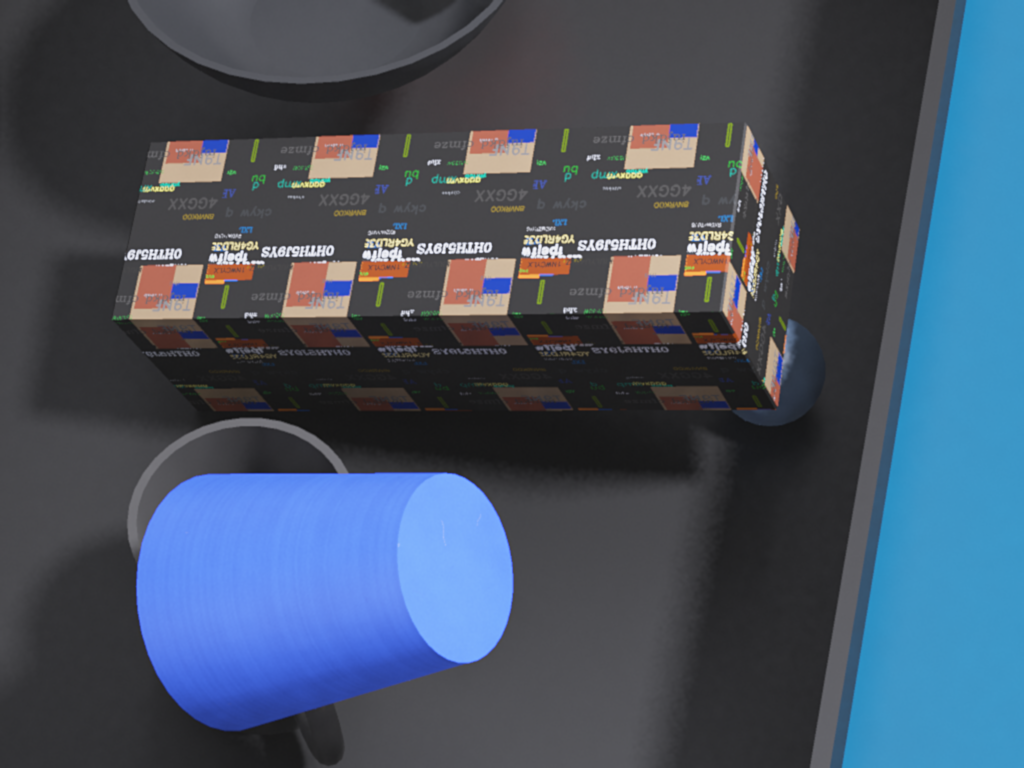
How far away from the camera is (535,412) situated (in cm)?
115.8

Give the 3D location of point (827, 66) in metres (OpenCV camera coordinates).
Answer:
(0.124, -0.125, 1.240)

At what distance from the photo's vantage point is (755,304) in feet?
3.49

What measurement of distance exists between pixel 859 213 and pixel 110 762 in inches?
13.85

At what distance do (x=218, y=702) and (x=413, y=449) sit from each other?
8.28 inches

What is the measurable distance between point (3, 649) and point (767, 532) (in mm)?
273

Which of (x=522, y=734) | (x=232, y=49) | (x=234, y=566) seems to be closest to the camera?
(x=234, y=566)

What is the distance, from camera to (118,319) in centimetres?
110.1

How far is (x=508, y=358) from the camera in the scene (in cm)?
108.3

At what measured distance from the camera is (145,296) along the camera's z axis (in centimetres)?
110.2

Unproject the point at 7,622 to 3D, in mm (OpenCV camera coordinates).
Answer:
(-179, 84, 1120)

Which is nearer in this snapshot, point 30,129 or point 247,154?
point 247,154

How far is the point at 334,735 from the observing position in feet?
3.37

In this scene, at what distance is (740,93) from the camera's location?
1.24 metres

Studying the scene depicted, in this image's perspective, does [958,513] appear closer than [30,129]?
Yes

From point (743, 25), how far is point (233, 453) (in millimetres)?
307

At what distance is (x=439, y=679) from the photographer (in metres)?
1.10

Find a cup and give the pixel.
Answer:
(316, 588)
